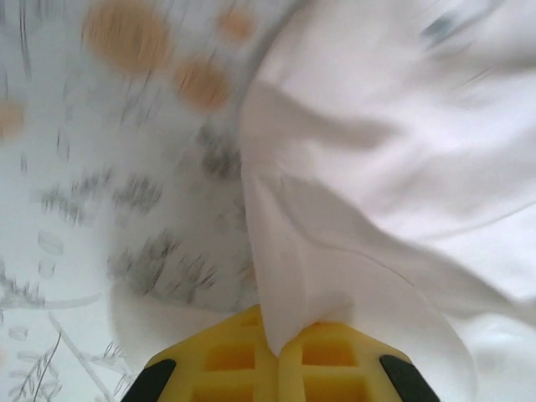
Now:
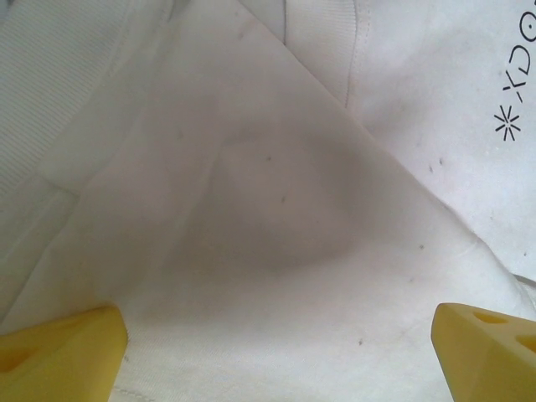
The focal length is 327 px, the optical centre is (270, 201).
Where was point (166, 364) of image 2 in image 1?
[302, 154]
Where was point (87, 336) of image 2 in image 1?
on the gripper
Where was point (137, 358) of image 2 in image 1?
[291, 144]
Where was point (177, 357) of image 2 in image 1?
[308, 152]
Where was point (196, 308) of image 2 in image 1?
[323, 131]
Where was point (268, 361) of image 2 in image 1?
[348, 178]
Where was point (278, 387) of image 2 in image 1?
[347, 198]
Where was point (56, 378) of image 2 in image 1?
on the gripper
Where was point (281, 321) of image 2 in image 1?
[359, 160]
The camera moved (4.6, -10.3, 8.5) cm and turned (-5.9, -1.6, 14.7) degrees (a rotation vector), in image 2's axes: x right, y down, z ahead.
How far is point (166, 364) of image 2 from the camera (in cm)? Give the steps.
Same point in image 1: (302, 154)
Lens distortion: small
Corrected for the turn = (302, 154) rotated by (5.9, 1.6, -14.7) degrees = (294, 111)
Disparity in y = 111 - 364 = -253 px
Pixels from centre = 111 - 201 = -90 px
Depth = (focal length * move down - pixels from centre * move ahead) / disparity = (327 * (-10.3) - (-90) * 8.5) / (-253) = (-3368.1 - (-765)) / (-253) = -2603.1 / (-253) = 10.3 cm
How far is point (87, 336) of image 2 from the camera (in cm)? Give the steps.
Same point in image 1: it moves with the camera, so can't triangulate
Depth ≈ 7.8 cm
